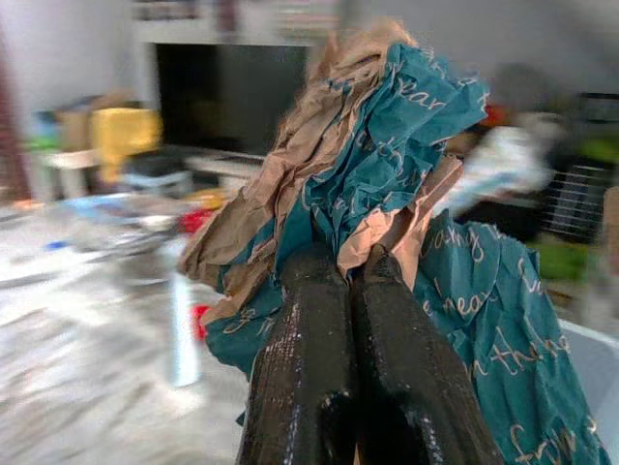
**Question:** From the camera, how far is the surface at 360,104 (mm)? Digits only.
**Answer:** 107

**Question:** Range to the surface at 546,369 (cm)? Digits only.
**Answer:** 9.9

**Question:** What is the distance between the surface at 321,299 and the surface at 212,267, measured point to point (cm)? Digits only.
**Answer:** 6.4

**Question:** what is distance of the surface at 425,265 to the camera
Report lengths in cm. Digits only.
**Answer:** 11.6

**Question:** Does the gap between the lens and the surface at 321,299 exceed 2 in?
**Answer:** Yes

